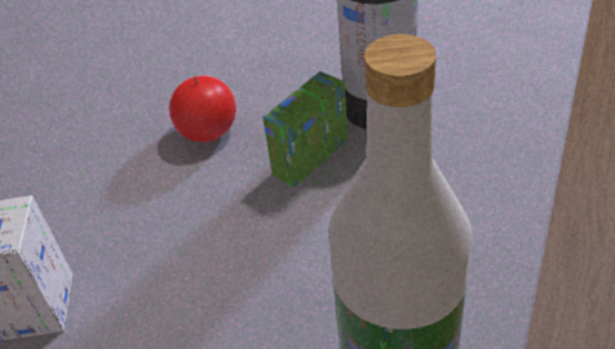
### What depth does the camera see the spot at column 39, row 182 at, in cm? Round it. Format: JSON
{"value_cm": 69}

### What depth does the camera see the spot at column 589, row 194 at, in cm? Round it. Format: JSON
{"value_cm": 169}

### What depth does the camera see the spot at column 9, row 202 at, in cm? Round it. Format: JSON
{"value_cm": 53}

